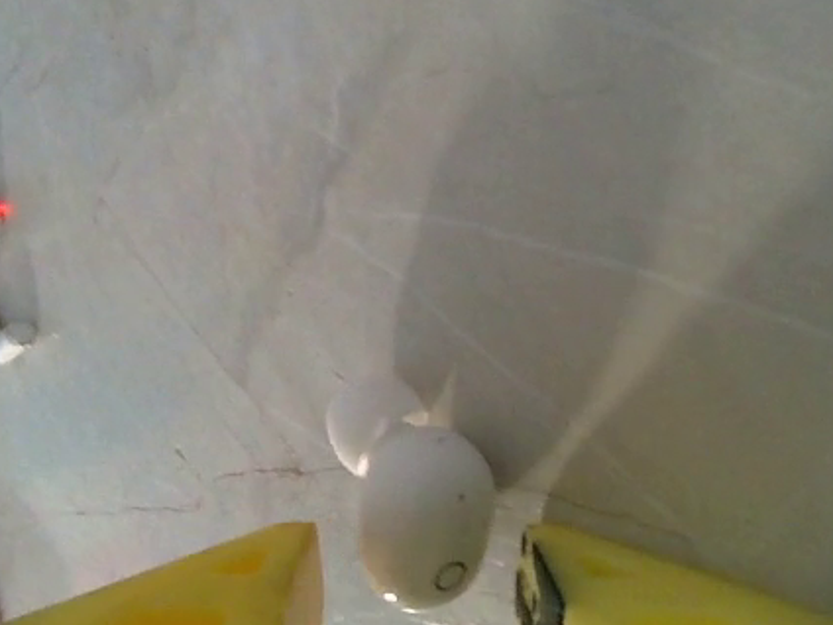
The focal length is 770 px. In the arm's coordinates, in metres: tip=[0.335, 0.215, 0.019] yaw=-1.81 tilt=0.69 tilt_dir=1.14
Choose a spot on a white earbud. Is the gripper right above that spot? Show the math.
White earbud: pixel (425, 504)
Where the gripper would land: (425, 565)
Gap right in the image: about 0.002 m
Gap up in the image: about 0.012 m
Image right, in the arm's axes = (cos(yaw), sin(yaw)) = (cos(-1.81), sin(-1.81)) = (-0.237, -0.972)
Image up, in the arm's axes = (-sin(yaw), cos(yaw)) = (0.972, -0.237)
Move = gap right * image right + gap up * image up = 0.002 * (-0.237, -0.972) + 0.012 * (0.972, -0.237) = (0.011, -0.005) m
Target = tip + move = (0.335, 0.215) + (0.011, -0.005) = (0.346, 0.210) m
Distance to move = sqrt(0.011^2 + (-0.005)^2) = 0.012 m
Lined up (within 0.02 m)? 0.012 < 0.02, so yes
